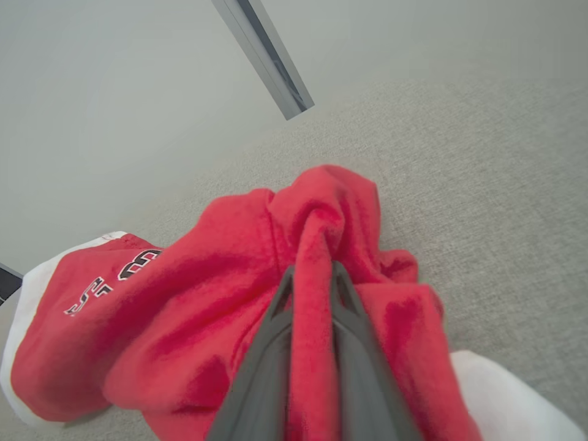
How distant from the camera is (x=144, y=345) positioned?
0.388 ft

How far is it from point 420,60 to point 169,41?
48.9 cm

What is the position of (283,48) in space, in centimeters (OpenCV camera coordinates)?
(-1.9, -32.3, 59.3)

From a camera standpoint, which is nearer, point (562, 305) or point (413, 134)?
point (562, 305)

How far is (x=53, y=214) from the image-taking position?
2.676ft

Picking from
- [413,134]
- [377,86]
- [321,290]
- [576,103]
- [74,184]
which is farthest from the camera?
[74,184]

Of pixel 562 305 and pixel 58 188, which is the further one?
pixel 58 188

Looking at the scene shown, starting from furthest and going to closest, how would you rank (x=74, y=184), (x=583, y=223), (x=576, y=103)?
1. (x=74, y=184)
2. (x=576, y=103)
3. (x=583, y=223)

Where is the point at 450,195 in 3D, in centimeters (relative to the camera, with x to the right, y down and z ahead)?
(7.6, -1.2, 14.4)

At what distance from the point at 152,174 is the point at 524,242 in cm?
77.6

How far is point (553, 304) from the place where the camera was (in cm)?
9.2

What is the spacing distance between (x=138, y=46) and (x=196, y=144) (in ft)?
0.662

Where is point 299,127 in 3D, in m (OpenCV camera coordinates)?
(0.005, -0.094, 0.315)

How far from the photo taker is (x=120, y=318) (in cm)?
12.6

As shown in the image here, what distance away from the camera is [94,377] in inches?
5.61

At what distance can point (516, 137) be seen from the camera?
0.148 metres

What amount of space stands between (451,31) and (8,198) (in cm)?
100.1

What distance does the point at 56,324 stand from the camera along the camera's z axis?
145mm

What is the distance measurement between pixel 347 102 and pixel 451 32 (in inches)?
4.61

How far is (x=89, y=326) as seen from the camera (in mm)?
128

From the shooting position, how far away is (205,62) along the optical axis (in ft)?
1.967

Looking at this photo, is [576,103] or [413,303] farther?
[576,103]

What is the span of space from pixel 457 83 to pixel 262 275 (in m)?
0.198
